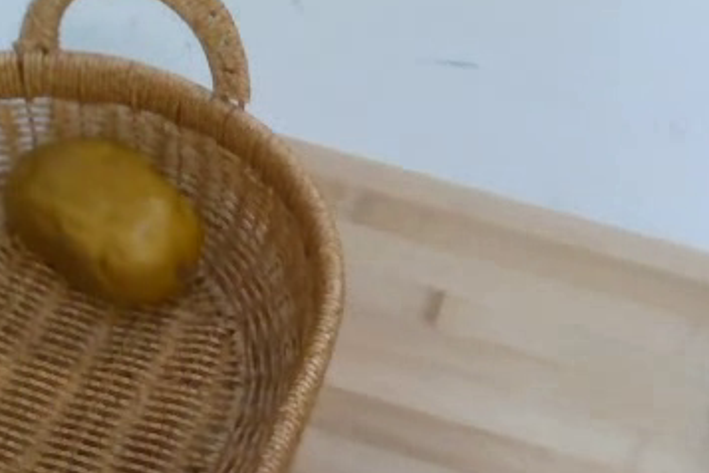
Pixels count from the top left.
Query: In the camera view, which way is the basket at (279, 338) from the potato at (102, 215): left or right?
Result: right
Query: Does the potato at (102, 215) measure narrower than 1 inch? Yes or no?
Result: no
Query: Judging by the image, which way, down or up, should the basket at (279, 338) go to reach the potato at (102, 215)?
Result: up
